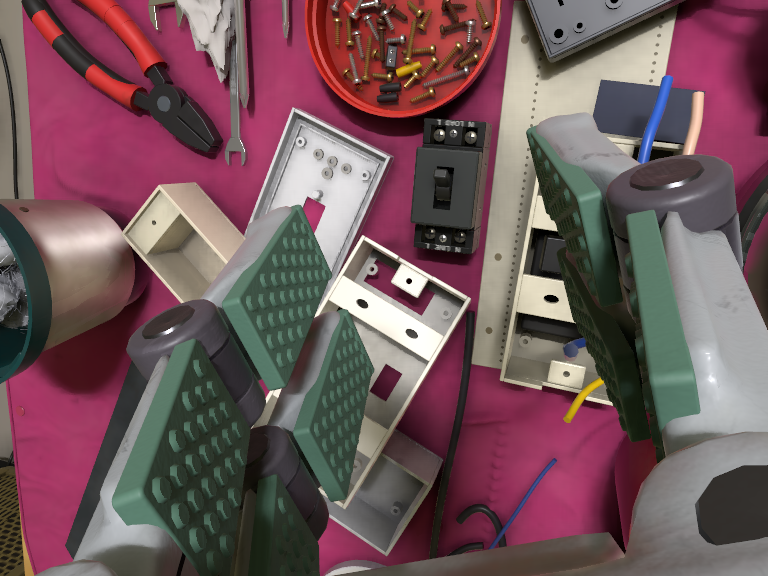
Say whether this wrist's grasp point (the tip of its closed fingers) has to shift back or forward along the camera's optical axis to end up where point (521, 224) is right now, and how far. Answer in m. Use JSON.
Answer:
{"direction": "forward", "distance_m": 0.203}

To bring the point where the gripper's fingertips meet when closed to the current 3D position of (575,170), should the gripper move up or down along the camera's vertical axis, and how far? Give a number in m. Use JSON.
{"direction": "up", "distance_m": 0.021}

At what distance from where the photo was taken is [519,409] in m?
0.36

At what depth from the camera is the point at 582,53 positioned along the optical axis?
11.97 inches

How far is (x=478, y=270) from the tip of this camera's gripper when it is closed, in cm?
22.4

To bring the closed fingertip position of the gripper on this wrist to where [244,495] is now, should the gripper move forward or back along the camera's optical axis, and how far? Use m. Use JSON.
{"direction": "back", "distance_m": 0.024}

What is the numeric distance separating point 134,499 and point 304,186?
0.32m

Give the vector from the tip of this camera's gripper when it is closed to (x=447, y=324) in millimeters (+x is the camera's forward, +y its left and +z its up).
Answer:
(224, -26, -20)

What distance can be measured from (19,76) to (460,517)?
2.609 feet

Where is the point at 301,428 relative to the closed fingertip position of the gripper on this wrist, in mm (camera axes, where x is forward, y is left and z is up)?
(-16, 29, -26)

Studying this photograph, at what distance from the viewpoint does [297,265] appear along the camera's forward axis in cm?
12.6

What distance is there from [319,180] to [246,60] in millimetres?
82

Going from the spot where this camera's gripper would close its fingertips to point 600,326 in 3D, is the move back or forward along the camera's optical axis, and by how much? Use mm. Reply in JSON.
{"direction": "back", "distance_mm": 21}

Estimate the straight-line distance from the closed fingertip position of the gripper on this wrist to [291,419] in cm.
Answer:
4.1

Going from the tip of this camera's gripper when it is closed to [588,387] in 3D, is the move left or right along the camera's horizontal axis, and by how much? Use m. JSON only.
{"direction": "right", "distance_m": 0.079}

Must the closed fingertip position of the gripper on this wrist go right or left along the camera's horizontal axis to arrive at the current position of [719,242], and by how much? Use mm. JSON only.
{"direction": "right", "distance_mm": 28}

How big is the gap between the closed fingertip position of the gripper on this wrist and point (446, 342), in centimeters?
22.1

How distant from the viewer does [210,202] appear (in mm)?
377

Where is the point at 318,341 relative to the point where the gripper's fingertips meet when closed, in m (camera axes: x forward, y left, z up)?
(0.010, 0.028, -0.011)

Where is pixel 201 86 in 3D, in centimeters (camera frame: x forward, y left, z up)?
(37.7, 11.7, 13.0)
